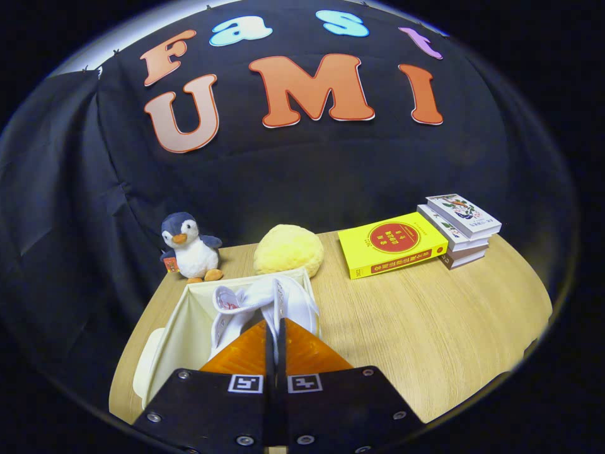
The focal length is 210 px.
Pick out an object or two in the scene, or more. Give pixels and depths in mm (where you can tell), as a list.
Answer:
- yellow book (391, 243): 465 mm
- white shoe (229, 312)
- cream storage box (180, 328): 206 mm
- plush penguin (190, 249): 459 mm
- yellow plush ball (288, 249): 415 mm

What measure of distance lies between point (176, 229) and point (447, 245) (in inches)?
26.38

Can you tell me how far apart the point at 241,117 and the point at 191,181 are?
31.6 cm

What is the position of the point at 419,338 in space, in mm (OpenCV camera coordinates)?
(214, 215, 267)

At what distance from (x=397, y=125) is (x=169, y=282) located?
90.9cm

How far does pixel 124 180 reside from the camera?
1.952 ft

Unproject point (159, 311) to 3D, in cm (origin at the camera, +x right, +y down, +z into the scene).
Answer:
(-34.6, 23.9, 38.0)

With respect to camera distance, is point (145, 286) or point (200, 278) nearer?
point (200, 278)

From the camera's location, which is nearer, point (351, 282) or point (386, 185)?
point (351, 282)

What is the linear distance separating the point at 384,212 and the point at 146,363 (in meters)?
0.838

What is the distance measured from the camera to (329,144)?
587mm

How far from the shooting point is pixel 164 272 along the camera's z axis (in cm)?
78.3

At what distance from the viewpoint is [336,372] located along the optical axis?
66mm

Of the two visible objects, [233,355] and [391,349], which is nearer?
[233,355]

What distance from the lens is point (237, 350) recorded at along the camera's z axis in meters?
0.089

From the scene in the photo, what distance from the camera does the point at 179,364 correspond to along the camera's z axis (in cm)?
16.3

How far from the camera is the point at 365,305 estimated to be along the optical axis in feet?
1.211

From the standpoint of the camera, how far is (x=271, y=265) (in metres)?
0.407
